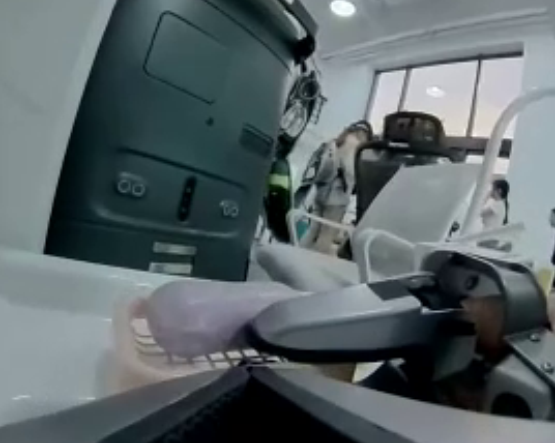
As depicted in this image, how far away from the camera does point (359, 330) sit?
0.395 ft

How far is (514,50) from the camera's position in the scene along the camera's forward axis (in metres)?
4.853

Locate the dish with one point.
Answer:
[185,319]

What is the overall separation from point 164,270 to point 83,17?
1.576ft

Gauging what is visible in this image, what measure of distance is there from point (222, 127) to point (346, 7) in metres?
6.739

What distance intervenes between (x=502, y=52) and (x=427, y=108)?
6.316 feet

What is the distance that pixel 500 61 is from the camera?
5.150 m

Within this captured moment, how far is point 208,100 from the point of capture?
557mm

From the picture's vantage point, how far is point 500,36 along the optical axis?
477.8 centimetres

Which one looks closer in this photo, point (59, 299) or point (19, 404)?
point (19, 404)

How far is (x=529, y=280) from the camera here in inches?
4.80

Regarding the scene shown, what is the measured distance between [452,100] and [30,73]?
727.2 cm

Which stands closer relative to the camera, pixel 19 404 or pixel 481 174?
pixel 19 404

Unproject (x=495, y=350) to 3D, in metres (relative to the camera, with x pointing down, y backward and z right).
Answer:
(0.054, -0.114, 0.092)

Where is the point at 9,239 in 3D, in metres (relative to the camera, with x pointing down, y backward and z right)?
(0.014, -0.167, -0.180)

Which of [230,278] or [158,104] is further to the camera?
[230,278]

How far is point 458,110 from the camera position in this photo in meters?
5.747

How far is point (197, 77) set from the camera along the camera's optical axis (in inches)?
20.80
